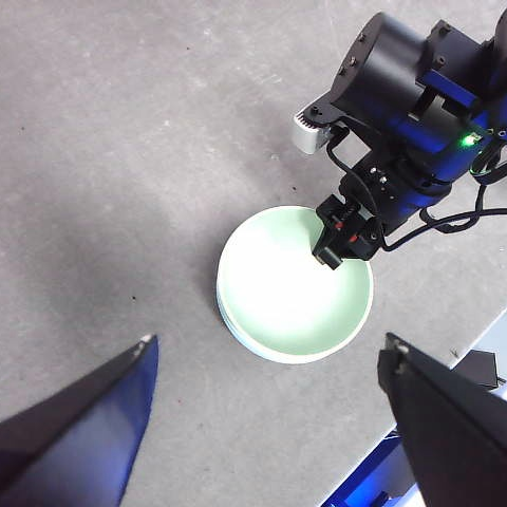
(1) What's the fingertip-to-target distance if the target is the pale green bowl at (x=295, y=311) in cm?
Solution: About 34.2 cm
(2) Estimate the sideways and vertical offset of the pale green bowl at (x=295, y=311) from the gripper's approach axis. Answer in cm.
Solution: 2.4 cm to the right, 14.6 cm down
